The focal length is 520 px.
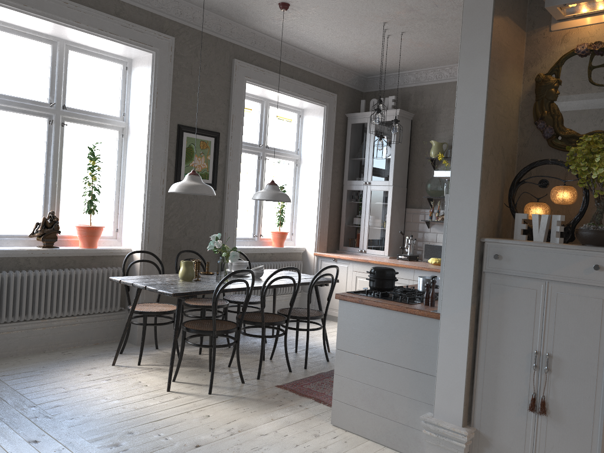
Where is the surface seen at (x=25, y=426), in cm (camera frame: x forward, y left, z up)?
(306, 176, -117)

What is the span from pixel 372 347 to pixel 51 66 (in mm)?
3752

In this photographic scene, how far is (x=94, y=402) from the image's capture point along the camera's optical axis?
349 centimetres

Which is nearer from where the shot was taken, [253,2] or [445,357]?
[445,357]

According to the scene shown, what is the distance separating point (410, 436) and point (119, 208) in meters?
3.61

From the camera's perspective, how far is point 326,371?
14.8 feet

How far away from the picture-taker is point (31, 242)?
4.57 meters

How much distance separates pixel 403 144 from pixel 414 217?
970 millimetres

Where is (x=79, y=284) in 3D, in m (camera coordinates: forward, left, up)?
(4.66, 2.19, -0.51)

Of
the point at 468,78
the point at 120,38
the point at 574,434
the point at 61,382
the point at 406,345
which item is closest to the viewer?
the point at 574,434

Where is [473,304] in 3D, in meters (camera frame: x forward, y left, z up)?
(2.74, -0.78, -0.41)

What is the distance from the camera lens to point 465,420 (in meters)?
2.76

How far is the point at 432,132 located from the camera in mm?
6764

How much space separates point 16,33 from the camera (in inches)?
173

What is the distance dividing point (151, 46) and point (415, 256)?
12.5ft

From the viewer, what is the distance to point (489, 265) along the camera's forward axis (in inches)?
107

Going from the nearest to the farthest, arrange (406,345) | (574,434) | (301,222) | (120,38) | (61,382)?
1. (574,434)
2. (406,345)
3. (61,382)
4. (120,38)
5. (301,222)

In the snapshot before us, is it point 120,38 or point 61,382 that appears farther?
point 120,38

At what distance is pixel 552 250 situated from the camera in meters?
2.52

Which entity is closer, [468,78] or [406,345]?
[468,78]

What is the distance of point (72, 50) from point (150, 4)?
0.83 metres

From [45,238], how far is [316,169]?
343 centimetres

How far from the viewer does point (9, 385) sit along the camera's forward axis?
3.70 m
